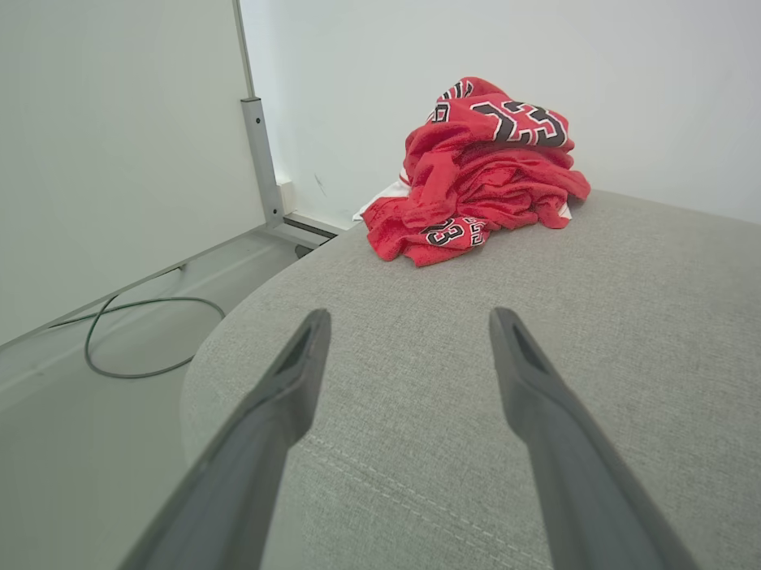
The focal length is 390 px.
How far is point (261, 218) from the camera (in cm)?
97.7
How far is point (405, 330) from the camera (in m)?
0.288
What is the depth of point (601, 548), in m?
0.056
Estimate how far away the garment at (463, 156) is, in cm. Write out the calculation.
True size ≈ 15.6 cm
Edge pixels: (445, 92), (486, 239)
Apparent size = √((486 - 445)² + (239 - 92)²) = 153 px
Depth = focal length × true size / apparent size = 390 × 15.6 / 153 = 39.8 cm
